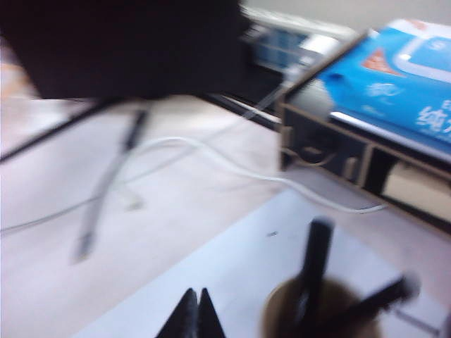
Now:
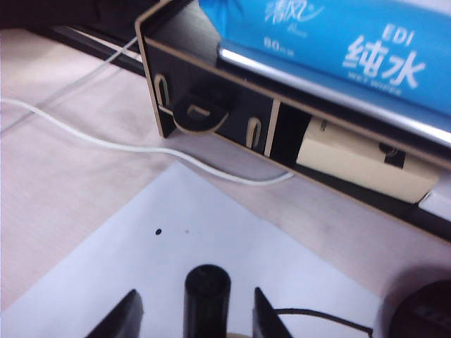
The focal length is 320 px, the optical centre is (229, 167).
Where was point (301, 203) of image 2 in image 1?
[387, 230]
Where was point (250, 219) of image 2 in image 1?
[343, 235]
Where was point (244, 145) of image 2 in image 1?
[344, 177]
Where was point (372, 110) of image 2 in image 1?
[439, 155]
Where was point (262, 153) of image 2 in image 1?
[357, 184]
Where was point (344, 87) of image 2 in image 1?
[419, 138]
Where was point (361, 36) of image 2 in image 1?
[428, 106]
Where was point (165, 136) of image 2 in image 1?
[283, 170]
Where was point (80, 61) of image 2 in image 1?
[226, 116]
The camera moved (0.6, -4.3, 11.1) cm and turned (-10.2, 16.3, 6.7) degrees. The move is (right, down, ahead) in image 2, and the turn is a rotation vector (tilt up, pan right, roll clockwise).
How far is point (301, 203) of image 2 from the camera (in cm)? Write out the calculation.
Same point in image 1: (387, 230)
Lens distortion: small
With the camera's turn undone = (387, 230) rotated by (10.2, -16.3, -6.7) degrees = (286, 157)
Parallax in y = 157 - 203 = -46 px
Pixels from centre = 157 - 167 = -10 px
Depth = (focal length * move down - pixels from centre * move ahead) / parallax = (320 * (-4.3) - (-10) * 11.1) / (-46) = (-1376 - (-111)) / (-46) = -1265 / (-46) = 27.5 cm
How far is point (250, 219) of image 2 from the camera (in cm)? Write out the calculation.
Same point in image 1: (343, 235)
Lens distortion: small
With the camera's turn undone = (343, 235) rotated by (10.2, -16.3, -6.7) degrees = (250, 167)
Parallax in y = 167 - 219 = -52 px
Pixels from centre = 167 - 167 = 0 px
Depth = (focal length * move down - pixels from centre * move ahead) / parallax = (320 * (-4.3) - 0 * 11.1) / (-52) = (-1376 - 0) / (-52) = -1376 / (-52) = 26.5 cm
